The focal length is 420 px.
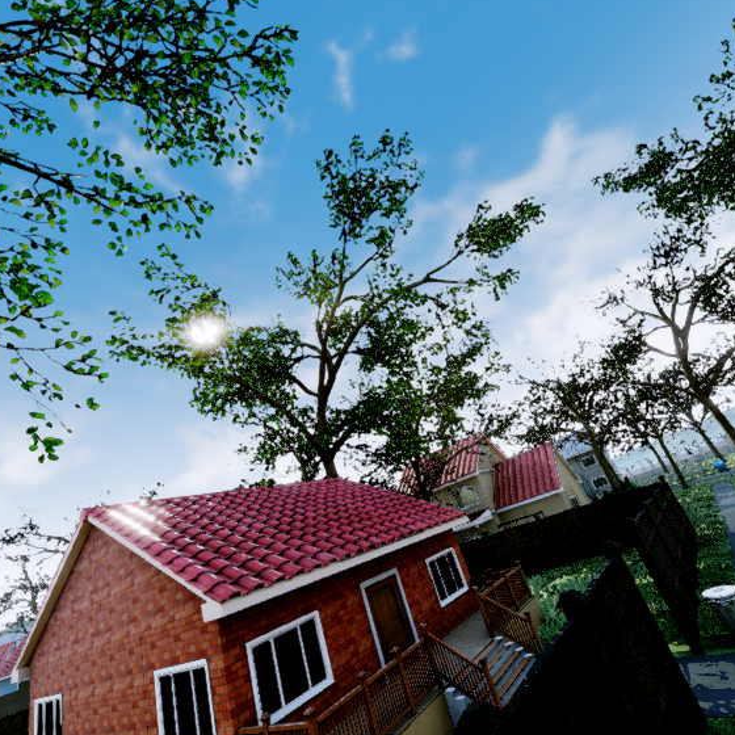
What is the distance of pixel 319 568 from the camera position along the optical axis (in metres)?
9.77

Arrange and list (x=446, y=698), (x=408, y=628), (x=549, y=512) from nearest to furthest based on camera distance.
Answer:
(x=446, y=698)
(x=408, y=628)
(x=549, y=512)

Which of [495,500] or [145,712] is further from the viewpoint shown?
[495,500]

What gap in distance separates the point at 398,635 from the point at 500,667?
8.85ft

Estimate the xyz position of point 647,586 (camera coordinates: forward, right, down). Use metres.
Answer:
(13.95, 9.00, 7.00)

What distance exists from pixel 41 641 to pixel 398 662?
38.2ft

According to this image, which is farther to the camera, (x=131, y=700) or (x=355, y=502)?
(x=355, y=502)

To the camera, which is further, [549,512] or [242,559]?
[549,512]

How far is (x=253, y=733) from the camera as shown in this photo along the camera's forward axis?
290 inches

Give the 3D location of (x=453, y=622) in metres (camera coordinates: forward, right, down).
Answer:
(13.53, 2.67, 7.93)

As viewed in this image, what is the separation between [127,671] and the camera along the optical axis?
388 inches

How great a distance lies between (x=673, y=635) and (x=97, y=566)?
1425 cm

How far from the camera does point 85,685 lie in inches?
432

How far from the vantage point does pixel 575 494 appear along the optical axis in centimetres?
3317

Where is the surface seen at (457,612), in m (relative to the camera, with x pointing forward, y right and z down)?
(13.93, 2.88, 7.84)

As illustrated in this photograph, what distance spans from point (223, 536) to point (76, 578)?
5135 millimetres

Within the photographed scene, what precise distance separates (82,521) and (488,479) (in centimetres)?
2941

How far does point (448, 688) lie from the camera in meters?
9.09

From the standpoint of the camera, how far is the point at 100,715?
10.3 meters

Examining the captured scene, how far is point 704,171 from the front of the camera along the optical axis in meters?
30.3

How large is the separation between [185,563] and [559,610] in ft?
38.4

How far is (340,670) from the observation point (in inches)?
383

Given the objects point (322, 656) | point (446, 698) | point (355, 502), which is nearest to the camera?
point (446, 698)
